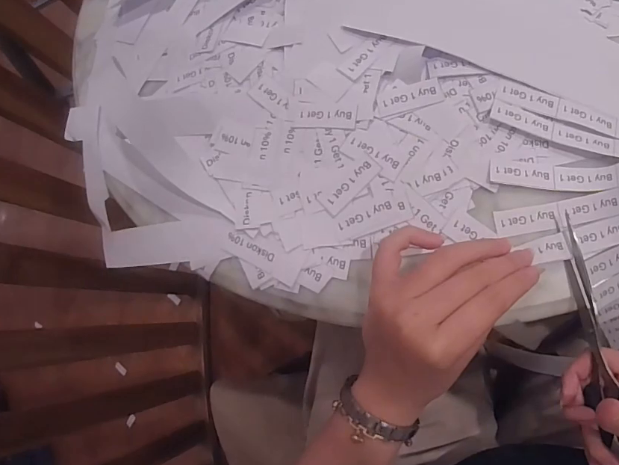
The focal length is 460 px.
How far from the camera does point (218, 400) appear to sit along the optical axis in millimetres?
534

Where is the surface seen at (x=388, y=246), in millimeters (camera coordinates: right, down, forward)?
(40, 7, 231)

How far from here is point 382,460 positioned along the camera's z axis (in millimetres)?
248

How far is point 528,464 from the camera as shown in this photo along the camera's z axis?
0.286 metres

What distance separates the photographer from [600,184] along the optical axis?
23.1 centimetres

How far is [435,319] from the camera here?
20.2cm

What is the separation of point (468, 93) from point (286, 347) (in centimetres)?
80.9

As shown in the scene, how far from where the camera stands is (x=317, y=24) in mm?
291

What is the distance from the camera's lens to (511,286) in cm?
20.3

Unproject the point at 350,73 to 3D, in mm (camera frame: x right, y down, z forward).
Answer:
(21, -101, 281)

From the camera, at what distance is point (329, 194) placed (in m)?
0.276

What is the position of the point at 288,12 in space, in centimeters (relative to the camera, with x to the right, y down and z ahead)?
(-2.4, -15.3, 29.9)

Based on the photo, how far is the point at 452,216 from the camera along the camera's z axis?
257 millimetres
